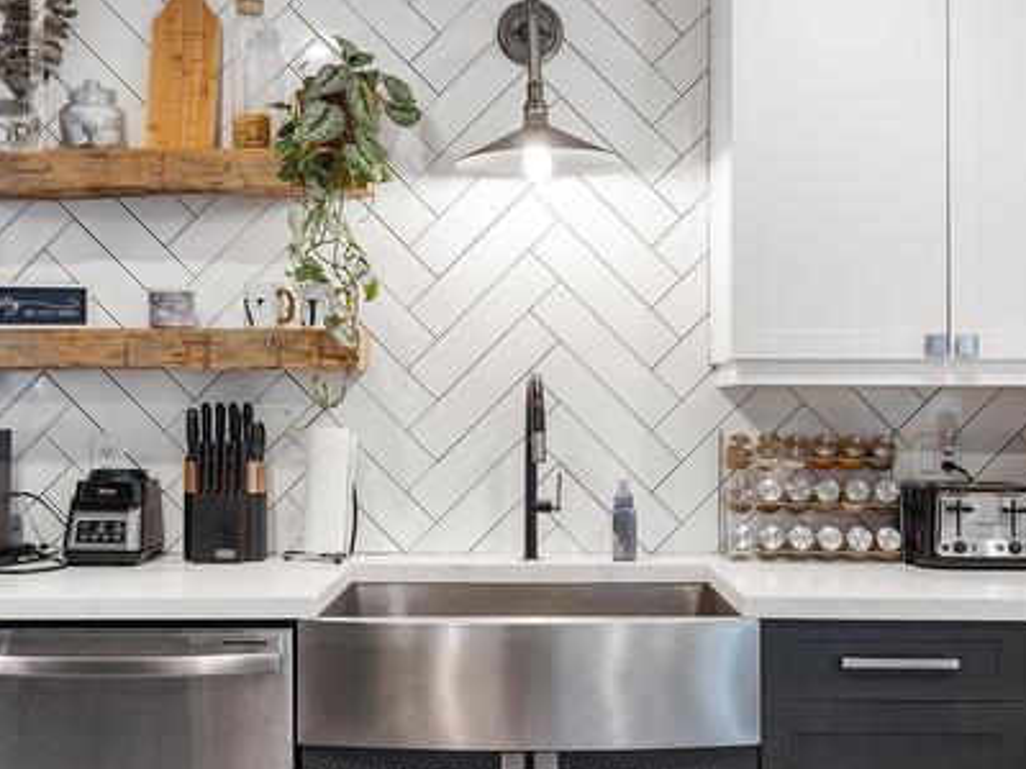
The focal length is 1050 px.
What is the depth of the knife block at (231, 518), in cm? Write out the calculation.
Endpoints: (248, 461), (248, 561)
Actual size ≈ 23.6 cm
Apparent size = 561 - 461 = 100 px
Depth = focal length · actual size / apparent size = 1050 · 23.6 / 100 = 247.8 cm
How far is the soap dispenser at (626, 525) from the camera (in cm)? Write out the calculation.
Endpoints: (623, 479), (625, 561)
Actual size ≈ 20.0 cm
Apparent size = √((625 - 623)² + (561 - 479)²) = 82 px
Depth = focal length · actual size / apparent size = 1050 · 20.0 / 82 = 256.1 cm
